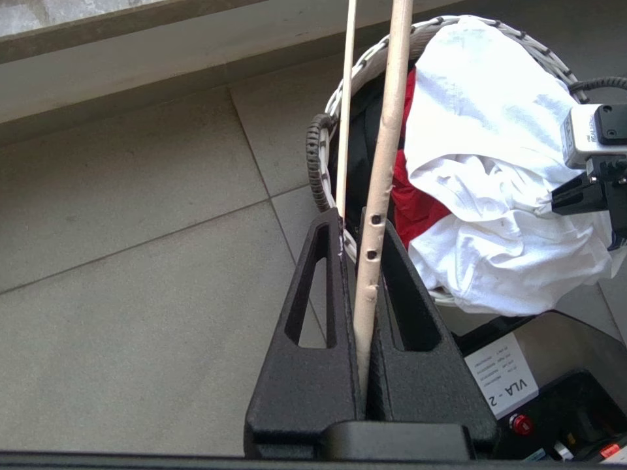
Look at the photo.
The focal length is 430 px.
What's the depth to the surface at <52, 294> in centimeters? Reply in plain English.

Somewhere near 71.2 centimetres.

the depth at the surface at <551, 186> in centimeters? Reply in plain English.

I'd say 43.5 centimetres.

Along the viewing direction, how far away is the surface at <211, 258> in centimeters? Reply in plain English.

That's 77.0 centimetres.

